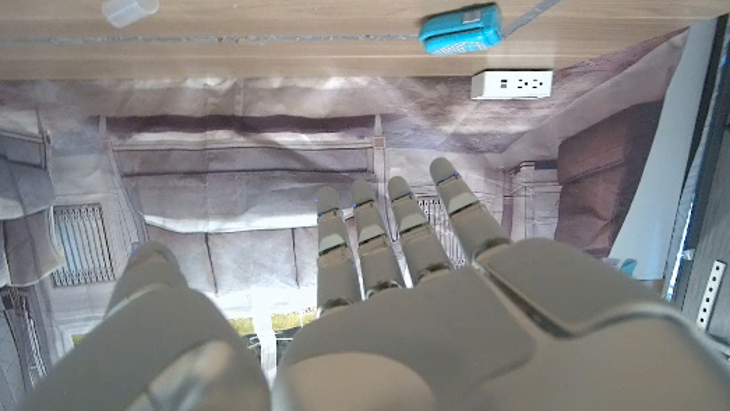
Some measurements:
How far from the camera would you say the spot at pixel <48, 285> is? A rough figure will do.
Maybe 30 in.
Depth-wise, which is further back, the spot at pixel <720, 134> or the spot at pixel <306, 278>?
the spot at pixel <720, 134>
The spot at pixel <709, 42> is how far from the camera? A rough figure will do.
About 55 in.
Find the distance between the spot at pixel <267, 161> and the camera. A rough figure will do.
It's 27 in away.
